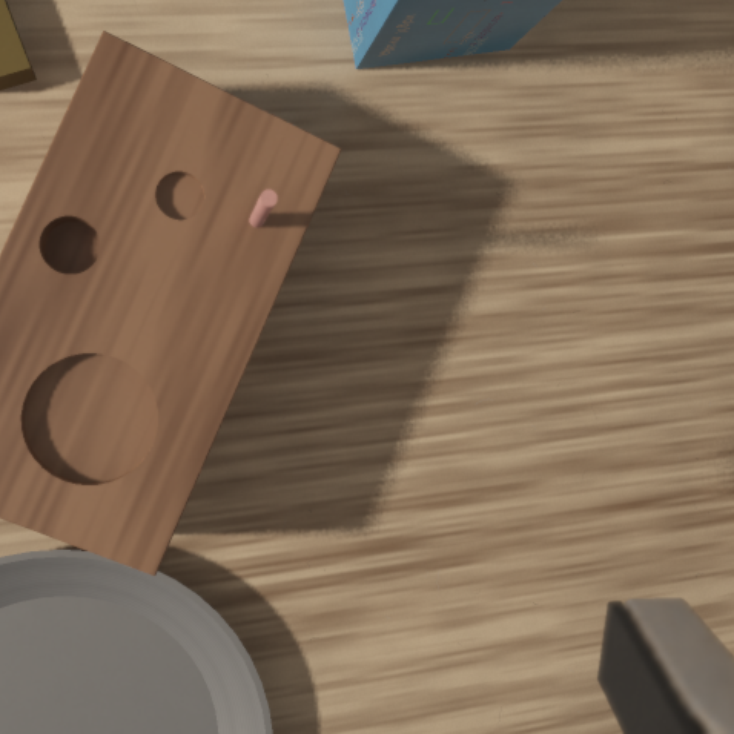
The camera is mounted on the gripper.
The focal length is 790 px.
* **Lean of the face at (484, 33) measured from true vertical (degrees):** 0
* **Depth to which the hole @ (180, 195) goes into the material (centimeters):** 0.4
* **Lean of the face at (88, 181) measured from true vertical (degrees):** 90
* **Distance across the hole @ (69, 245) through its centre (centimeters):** 1.8
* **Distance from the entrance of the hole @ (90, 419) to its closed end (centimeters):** 0.5
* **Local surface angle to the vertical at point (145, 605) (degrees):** 61
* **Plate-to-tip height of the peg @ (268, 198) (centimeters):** 3.6
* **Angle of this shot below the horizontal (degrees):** 77
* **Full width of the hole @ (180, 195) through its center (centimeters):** 1.5
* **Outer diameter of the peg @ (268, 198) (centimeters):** 0.5
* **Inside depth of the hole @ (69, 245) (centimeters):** 1.0
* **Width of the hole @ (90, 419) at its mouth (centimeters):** 4.0
